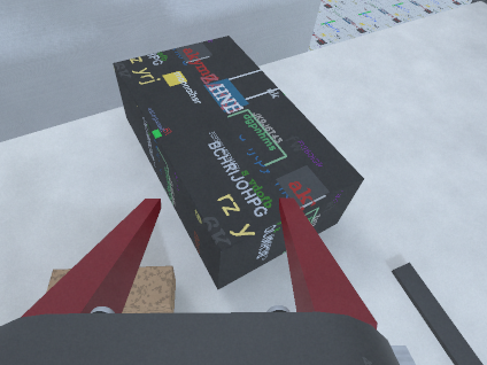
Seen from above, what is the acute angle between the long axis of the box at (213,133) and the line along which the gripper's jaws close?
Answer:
60°
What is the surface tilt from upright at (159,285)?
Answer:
90°
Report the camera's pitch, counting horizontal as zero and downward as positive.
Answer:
54°
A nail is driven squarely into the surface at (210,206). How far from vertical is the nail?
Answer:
0°
